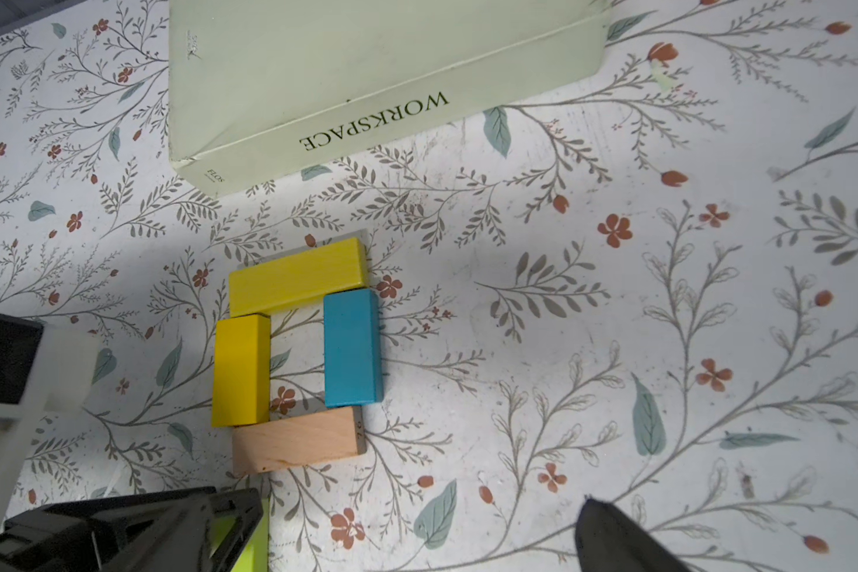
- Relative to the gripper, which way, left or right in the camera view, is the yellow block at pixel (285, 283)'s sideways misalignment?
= left
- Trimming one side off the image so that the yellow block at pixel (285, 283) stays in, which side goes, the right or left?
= right
